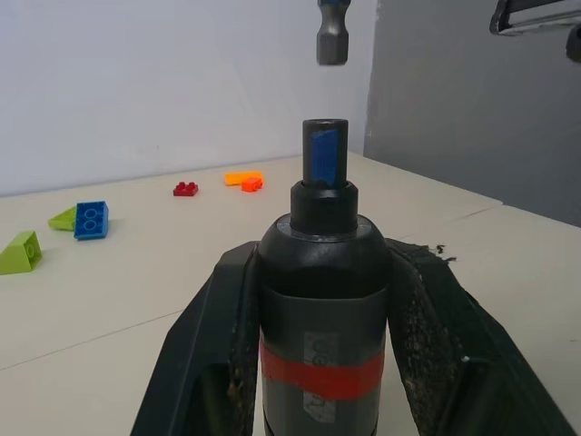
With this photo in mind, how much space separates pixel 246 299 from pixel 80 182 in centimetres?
61.1

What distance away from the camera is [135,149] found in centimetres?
60.6

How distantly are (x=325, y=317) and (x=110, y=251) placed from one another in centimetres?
36.6

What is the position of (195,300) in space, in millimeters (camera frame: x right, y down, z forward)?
(-19, 16, 71)

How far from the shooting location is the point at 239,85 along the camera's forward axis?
66.3 cm

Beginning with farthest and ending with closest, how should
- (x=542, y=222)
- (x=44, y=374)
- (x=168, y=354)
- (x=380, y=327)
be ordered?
(x=542, y=222) > (x=44, y=374) > (x=380, y=327) > (x=168, y=354)

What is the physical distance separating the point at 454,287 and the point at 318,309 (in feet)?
0.094

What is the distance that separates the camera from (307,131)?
8.0 centimetres

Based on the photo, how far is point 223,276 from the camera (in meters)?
0.075

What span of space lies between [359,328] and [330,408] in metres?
0.023

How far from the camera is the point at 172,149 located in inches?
25.14

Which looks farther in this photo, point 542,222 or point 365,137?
point 365,137

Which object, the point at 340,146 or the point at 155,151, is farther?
the point at 155,151

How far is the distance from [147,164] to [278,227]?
1.964 ft

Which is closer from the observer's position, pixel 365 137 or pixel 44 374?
pixel 44 374

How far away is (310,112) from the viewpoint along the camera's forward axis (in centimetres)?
77.0

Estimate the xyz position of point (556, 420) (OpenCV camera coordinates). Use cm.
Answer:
(4.0, 3.0, 5.4)

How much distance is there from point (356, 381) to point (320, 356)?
0.49 inches

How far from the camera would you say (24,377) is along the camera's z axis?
228mm

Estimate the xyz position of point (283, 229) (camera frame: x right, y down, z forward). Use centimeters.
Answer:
(-0.2, 0.2, 8.8)

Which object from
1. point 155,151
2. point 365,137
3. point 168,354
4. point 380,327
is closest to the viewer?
point 168,354

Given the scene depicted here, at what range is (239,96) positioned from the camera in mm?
670

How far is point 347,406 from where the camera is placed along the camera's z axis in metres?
0.088
